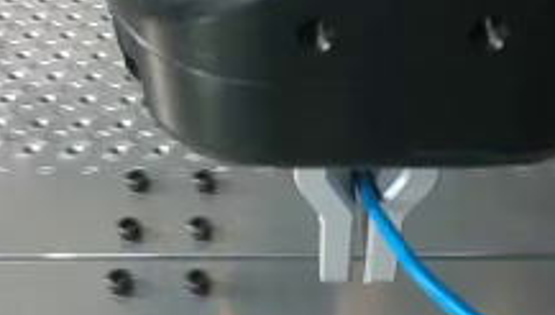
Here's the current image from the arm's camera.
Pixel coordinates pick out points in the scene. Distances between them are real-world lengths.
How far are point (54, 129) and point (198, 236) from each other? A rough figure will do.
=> ~0.11 m.
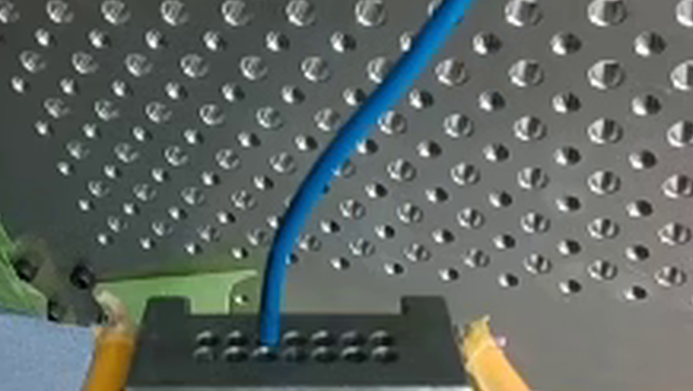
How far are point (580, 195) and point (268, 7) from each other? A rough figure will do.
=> ~0.11 m.
